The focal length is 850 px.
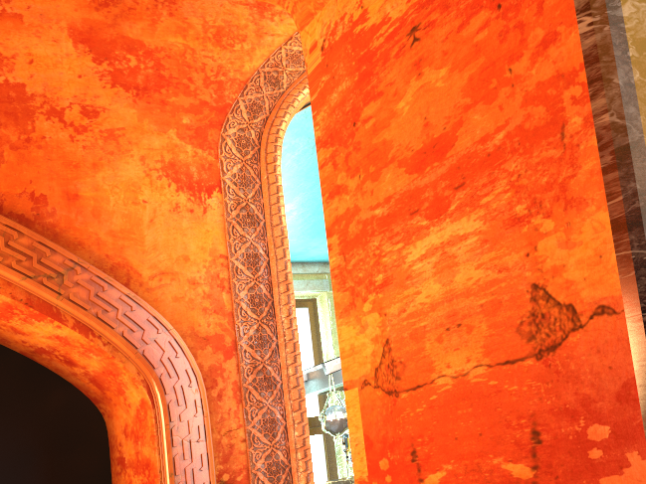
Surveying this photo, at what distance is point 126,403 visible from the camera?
442 cm

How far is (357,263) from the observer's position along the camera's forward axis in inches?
85.4

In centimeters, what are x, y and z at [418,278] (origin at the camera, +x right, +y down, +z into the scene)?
(20, 8, 191)

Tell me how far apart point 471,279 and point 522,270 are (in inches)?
6.7

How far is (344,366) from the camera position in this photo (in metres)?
2.23

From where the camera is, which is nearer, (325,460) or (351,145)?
(351,145)

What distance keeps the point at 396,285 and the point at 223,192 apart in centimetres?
267

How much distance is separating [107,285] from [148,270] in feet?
0.65

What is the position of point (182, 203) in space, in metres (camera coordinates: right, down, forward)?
(-0.64, -0.18, 4.47)

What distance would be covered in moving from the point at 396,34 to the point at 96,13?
9.45 ft

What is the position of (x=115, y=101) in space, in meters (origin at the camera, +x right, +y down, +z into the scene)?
(-0.93, -0.64, 4.48)

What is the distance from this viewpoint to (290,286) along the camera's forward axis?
4469mm

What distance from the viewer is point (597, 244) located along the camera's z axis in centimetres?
137

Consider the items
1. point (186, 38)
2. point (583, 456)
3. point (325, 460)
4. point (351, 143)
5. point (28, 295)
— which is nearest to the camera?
point (583, 456)

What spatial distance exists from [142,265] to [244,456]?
1007 millimetres

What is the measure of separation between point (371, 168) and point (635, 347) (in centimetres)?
96

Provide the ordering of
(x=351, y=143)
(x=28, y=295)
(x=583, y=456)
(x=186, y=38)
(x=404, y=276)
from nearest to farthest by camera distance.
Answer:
(x=583, y=456) < (x=404, y=276) < (x=351, y=143) < (x=28, y=295) < (x=186, y=38)

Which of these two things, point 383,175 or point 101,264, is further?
point 101,264

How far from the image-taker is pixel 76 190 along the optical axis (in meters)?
4.29

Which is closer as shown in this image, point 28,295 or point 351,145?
point 351,145

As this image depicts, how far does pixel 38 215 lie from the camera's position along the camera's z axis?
4205 millimetres

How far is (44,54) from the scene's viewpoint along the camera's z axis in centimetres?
441

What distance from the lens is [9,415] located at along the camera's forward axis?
15.4ft
